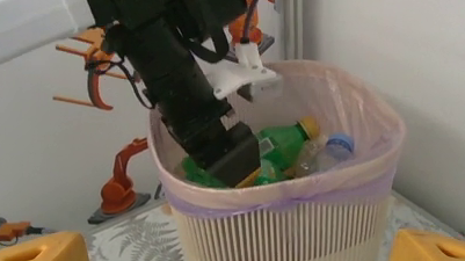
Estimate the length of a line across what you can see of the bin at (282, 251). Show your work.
Real size ≈ 21.1 cm
Edge pixels: (182, 248), (391, 186)
Size in pixels = √((391 - 182)² + (248 - 186)²) = 218 px
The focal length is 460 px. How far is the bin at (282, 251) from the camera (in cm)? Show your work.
Distance = focal length · real size / size in pixels = 460 · 21.1 / 218 = 44.5 cm
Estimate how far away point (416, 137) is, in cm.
78.8
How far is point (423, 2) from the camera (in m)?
0.70
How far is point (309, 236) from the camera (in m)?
0.42
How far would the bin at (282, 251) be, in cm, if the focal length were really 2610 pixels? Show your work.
Distance = focal length · real size / size in pixels = 2610 · 21.1 / 218 = 252.6 cm
